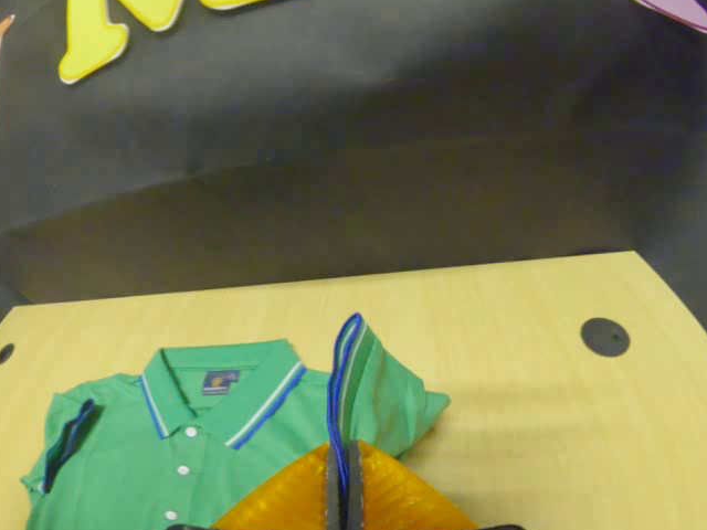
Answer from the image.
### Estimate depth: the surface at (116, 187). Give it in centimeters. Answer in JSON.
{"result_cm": 30.6}

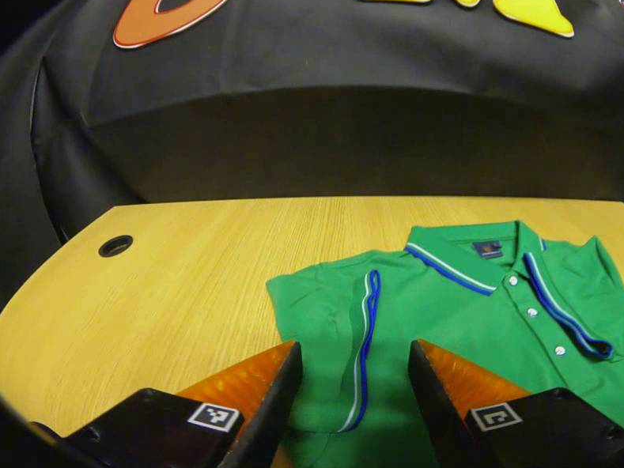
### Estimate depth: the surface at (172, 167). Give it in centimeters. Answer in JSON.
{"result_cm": 33.0}

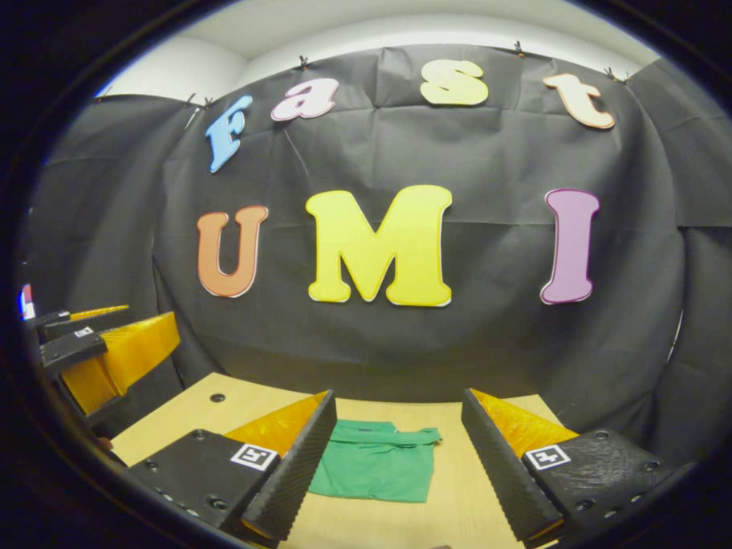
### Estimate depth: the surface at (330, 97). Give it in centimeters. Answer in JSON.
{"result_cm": 57.2}

